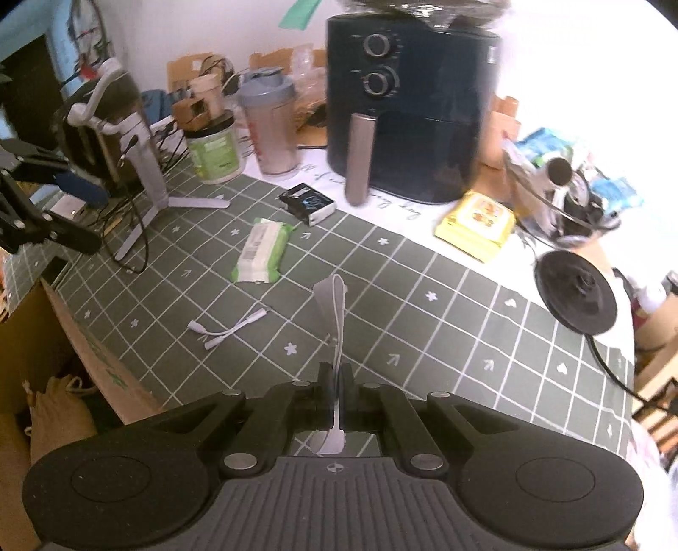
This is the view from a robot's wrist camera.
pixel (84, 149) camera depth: 43.2 centimeters.
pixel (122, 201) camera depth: 52.9 centimeters.
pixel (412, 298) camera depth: 37.2 centimeters.
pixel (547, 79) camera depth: 42.6 centimeters.
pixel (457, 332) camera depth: 34.2 centimeters.
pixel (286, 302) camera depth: 37.3 centimeters.
